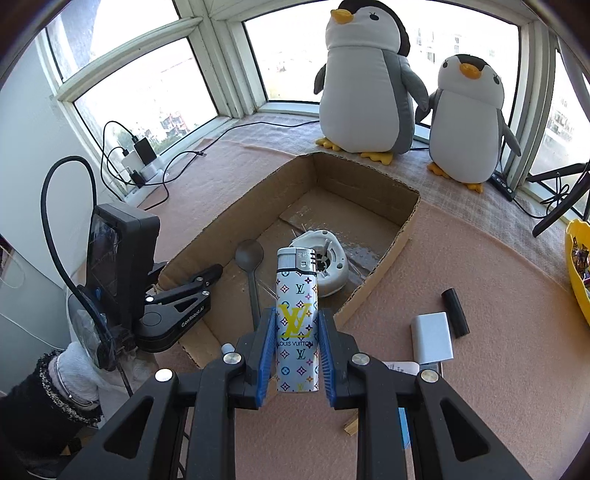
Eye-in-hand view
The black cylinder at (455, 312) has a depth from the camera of 18.0cm.
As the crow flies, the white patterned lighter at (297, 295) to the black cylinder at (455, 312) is 17.5cm.
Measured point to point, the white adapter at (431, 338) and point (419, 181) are 24.8cm apart.
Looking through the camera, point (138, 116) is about 40.5cm away.
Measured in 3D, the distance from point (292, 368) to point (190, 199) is 38.7cm.
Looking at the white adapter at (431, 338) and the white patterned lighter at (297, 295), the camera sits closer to the white patterned lighter.
